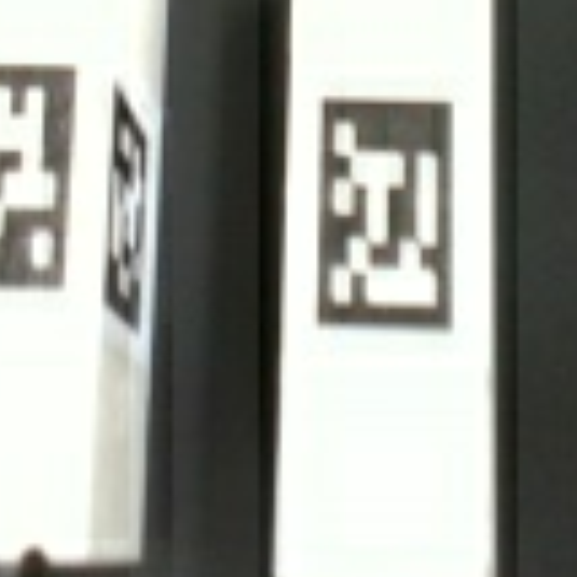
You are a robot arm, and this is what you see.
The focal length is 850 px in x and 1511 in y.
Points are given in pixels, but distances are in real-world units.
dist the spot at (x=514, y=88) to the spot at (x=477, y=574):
2.3 in
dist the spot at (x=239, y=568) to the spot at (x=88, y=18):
2.3 in
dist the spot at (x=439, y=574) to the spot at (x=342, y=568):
0.5 in
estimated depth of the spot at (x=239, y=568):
5.9 in
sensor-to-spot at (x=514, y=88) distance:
6.0 in
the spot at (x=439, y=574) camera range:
4.6 in
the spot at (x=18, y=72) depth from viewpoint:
5.1 in
